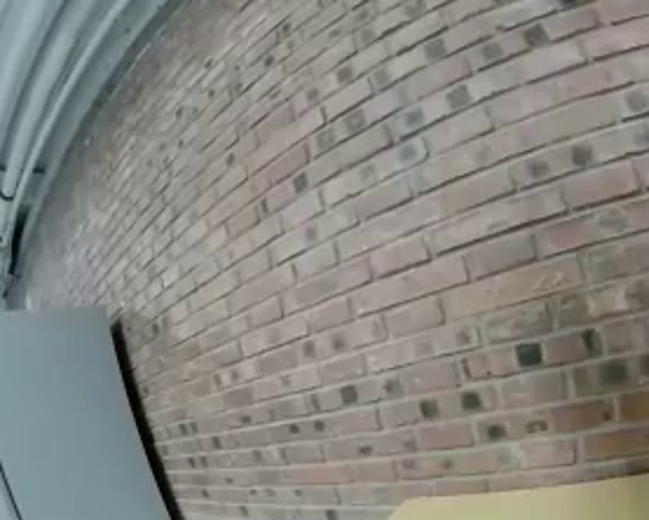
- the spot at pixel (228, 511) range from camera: 96 centimetres.
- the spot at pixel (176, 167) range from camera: 114 centimetres.
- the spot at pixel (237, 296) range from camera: 93 centimetres.
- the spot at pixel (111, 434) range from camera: 112 centimetres.
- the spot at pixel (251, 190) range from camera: 92 centimetres.
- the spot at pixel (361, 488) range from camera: 67 centimetres.
